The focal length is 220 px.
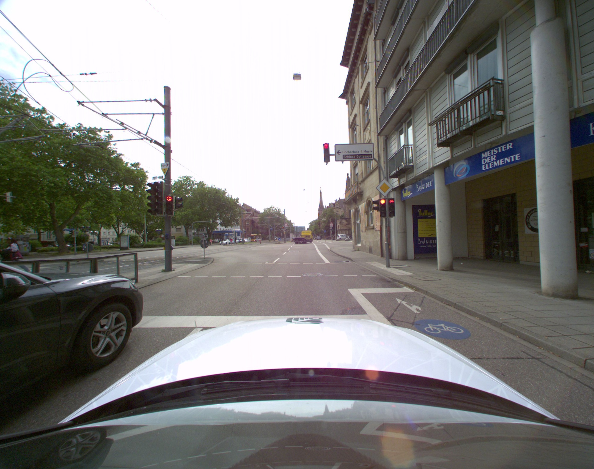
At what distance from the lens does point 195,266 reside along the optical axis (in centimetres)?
1111

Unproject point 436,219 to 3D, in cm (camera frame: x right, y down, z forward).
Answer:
(522, -52, 856)

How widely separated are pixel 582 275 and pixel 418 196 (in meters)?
6.79

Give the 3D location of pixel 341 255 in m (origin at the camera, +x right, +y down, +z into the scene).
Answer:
(3.07, 1.71, 16.91)

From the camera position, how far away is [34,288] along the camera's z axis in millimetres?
1877

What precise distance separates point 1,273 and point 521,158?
9340mm

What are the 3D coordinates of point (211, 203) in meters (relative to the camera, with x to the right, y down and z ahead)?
(-27.16, -8.95, 67.11)

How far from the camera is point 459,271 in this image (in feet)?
26.2

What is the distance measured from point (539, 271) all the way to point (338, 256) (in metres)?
11.9

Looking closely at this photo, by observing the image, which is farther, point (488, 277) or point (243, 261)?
point (243, 261)

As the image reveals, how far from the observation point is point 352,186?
19.2 m

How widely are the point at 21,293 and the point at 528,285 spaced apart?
8.89 metres

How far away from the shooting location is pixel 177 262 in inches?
508

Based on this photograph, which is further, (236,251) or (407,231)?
(236,251)

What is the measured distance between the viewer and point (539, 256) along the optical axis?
16.0ft

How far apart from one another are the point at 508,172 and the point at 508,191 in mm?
821

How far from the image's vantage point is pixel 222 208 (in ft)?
243

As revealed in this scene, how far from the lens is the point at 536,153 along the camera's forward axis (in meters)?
4.86

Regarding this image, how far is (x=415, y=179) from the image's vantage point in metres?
11.1

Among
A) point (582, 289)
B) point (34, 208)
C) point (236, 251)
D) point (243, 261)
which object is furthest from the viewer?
point (34, 208)

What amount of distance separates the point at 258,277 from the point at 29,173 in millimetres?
31422

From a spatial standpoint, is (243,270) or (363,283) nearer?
(363,283)

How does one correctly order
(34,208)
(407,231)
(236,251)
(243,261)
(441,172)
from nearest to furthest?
(441,172) < (407,231) < (243,261) < (236,251) < (34,208)
